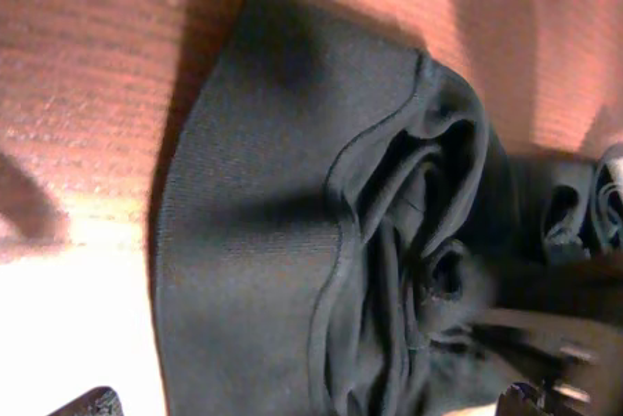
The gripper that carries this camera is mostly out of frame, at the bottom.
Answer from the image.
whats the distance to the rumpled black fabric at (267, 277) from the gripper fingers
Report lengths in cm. 6.5 cm.
